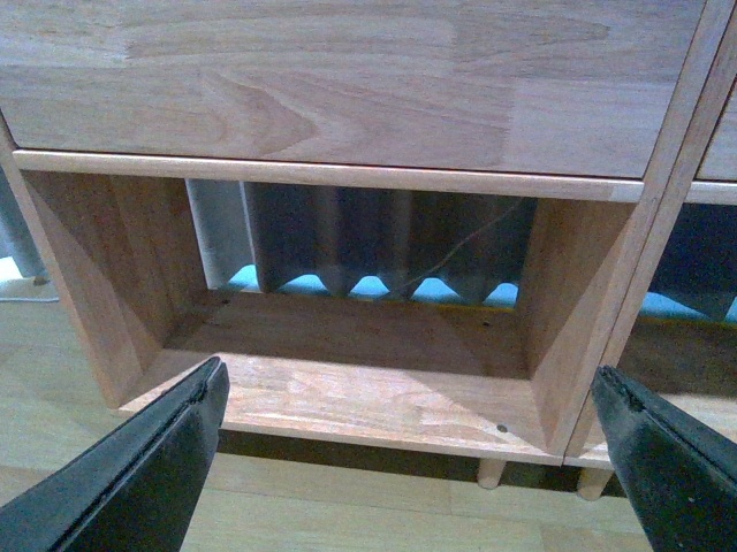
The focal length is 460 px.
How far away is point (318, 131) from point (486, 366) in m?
0.440

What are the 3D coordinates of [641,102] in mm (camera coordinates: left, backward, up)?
(-203, -337, 133)

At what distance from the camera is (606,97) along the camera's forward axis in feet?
1.109

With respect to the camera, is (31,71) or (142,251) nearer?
(31,71)

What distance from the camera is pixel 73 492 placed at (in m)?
0.063

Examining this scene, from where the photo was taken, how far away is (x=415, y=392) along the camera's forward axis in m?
0.632

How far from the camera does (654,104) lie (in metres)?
0.337

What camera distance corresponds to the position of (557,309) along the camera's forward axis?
536 millimetres

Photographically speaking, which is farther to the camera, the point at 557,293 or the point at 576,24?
the point at 557,293

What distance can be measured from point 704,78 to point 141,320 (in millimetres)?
668

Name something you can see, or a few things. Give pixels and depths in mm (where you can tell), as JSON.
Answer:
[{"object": "thin cable", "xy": [478, 231]}, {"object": "pale wooden floor", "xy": [347, 506], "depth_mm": 627}]

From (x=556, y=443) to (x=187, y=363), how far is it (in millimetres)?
510

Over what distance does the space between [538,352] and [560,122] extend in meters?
0.348

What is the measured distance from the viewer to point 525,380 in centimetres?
64.8

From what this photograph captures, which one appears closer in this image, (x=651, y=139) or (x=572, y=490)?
(x=651, y=139)

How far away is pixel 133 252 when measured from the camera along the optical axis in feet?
1.989

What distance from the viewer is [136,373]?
638 millimetres

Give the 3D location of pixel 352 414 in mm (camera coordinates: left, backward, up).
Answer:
(19, -601, -173)
